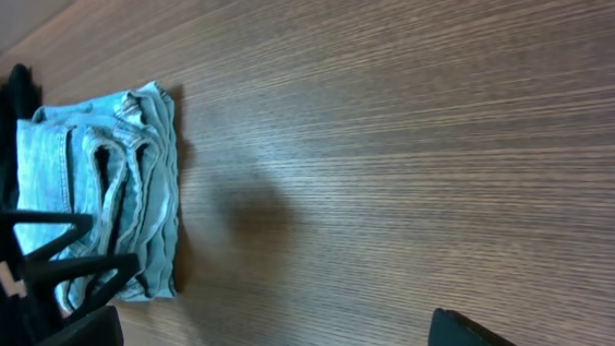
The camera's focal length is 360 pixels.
1. The cloth located at 96,145: left or right of the hand?
Left.
2. With 0.3m more along my pointing direction, would I still be short of the cloth located at 96,145? (Y/N)
N.
